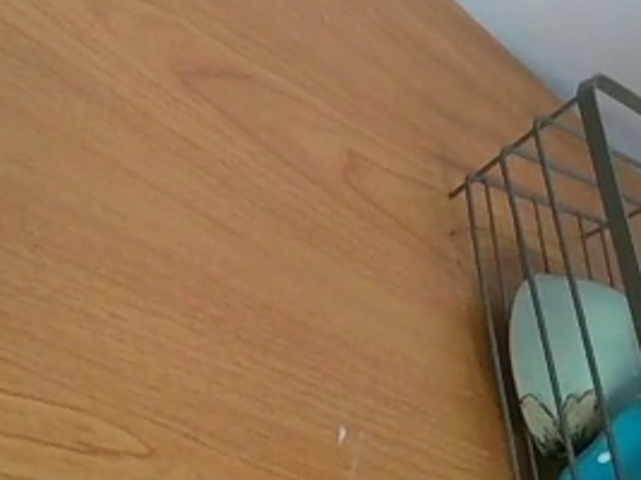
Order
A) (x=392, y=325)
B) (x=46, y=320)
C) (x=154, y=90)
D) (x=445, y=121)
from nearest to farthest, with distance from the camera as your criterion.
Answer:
(x=46, y=320), (x=154, y=90), (x=392, y=325), (x=445, y=121)

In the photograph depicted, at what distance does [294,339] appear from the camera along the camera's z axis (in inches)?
16.27

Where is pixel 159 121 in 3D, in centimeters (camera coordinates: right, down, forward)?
(-6.7, -5.0, 39.6)

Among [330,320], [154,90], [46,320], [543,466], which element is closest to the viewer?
[46,320]

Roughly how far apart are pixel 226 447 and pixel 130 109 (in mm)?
141

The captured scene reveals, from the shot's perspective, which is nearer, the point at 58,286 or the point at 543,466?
the point at 58,286

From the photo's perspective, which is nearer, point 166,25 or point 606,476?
point 166,25

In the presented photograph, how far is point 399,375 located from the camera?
463mm

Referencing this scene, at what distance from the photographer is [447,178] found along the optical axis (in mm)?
562

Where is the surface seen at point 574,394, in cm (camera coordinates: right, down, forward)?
(13.4, 8.1, 49.3)

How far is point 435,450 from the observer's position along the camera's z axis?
465mm

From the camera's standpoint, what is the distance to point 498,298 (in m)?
0.56

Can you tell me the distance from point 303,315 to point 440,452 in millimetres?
107

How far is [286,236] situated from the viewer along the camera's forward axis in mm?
433

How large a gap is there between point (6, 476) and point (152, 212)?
0.12 meters

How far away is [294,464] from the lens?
15.30 inches

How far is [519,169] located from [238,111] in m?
0.27

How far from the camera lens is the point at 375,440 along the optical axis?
434mm

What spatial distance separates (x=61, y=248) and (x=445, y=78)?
33.5cm

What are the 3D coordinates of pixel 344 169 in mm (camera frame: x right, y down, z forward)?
(13, -37, 484)

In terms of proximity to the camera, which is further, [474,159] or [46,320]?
[474,159]

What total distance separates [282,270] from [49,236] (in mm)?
119

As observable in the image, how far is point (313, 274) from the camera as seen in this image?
0.44 m
